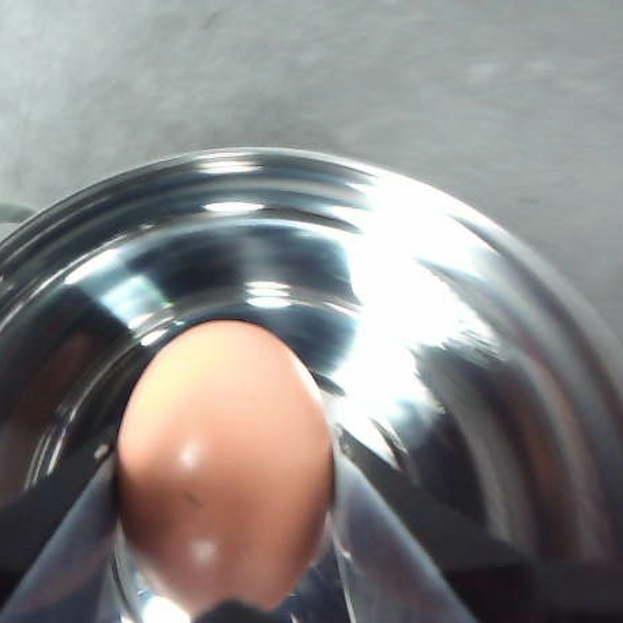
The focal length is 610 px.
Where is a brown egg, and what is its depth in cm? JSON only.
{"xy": [224, 450], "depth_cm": 10.6}
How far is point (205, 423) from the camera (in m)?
0.11
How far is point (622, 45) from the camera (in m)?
0.35
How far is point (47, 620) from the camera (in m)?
0.09
